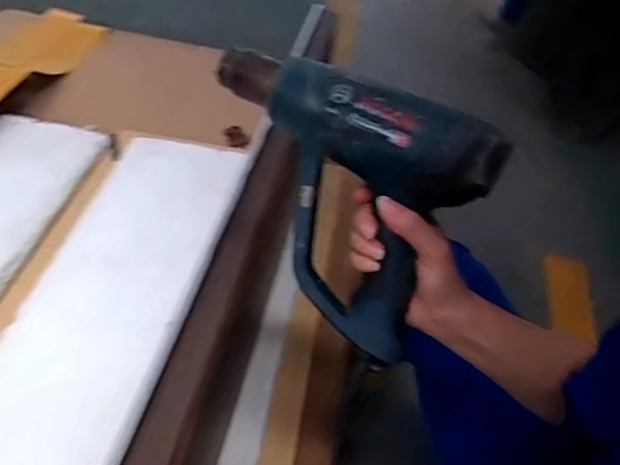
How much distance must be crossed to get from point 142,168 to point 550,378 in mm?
879

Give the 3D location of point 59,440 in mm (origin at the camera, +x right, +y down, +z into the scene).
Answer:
(-362, 302, 702)

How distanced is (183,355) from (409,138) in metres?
0.30

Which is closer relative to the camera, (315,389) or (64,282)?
(315,389)

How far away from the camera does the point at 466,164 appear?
32.3cm

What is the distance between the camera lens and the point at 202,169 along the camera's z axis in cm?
103.6

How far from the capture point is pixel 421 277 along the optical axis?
360mm

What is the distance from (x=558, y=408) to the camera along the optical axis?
392 millimetres

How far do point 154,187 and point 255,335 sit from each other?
1.342 feet

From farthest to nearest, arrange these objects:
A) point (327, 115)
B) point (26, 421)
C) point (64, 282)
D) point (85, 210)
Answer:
1. point (85, 210)
2. point (64, 282)
3. point (26, 421)
4. point (327, 115)

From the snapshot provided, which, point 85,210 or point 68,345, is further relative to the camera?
point 85,210

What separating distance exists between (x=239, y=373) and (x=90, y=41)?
108.2 centimetres

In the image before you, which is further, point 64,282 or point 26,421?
point 64,282

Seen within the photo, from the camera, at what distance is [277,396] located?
2.498ft

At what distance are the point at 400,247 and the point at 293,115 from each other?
128 millimetres

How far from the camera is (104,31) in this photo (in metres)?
1.34

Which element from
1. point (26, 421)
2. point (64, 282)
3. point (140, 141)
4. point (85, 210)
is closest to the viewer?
point (26, 421)

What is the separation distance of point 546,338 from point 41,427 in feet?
2.27

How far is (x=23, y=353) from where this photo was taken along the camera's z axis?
2.483 feet

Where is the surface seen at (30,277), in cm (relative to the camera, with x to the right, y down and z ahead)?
(-48.6, 7.8, 84.5)

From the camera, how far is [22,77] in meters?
1.15

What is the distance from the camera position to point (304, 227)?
37.4 cm

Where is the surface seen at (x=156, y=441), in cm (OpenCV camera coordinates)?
(-13.6, 18.6, 42.8)
